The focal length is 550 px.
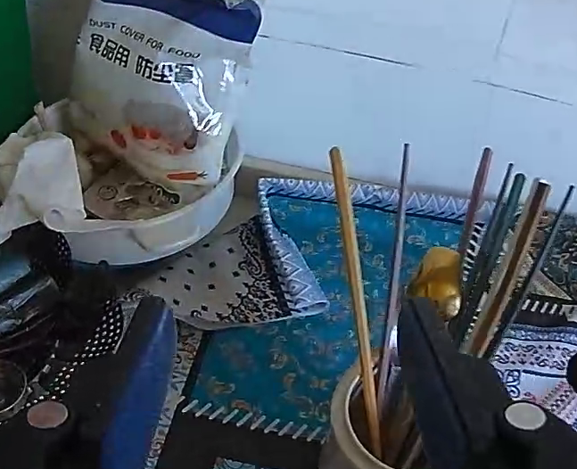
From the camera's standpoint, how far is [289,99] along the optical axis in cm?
48.2

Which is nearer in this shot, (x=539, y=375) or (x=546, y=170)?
(x=539, y=375)

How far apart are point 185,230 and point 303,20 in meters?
0.20

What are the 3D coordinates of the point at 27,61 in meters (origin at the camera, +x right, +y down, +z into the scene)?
(-0.237, -0.150, 0.437)

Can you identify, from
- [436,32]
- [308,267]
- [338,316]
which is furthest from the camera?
[308,267]

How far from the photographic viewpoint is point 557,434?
0.243 feet

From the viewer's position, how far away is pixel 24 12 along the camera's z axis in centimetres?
41.1

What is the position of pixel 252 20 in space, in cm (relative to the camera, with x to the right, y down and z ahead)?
(-2.3, -13.5, 32.8)

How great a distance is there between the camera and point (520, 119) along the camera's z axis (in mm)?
444

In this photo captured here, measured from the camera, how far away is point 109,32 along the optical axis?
14.23 inches

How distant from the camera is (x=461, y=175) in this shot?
0.50 metres

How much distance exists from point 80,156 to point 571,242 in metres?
0.47

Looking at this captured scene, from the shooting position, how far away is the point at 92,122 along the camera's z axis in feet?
1.37

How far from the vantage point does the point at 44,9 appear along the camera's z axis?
455 millimetres

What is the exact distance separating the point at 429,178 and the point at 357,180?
0.07m

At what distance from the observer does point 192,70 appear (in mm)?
356

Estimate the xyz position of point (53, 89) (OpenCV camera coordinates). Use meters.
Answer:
(-0.242, -0.144, 0.512)

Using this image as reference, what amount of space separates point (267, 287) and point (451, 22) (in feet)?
0.89

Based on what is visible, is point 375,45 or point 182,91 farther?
point 375,45

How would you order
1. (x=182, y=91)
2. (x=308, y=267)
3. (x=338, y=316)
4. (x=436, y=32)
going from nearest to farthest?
(x=182, y=91) → (x=436, y=32) → (x=338, y=316) → (x=308, y=267)

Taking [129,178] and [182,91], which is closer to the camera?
[182,91]

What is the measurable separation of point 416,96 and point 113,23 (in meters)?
0.26

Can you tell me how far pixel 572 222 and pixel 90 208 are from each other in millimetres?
436
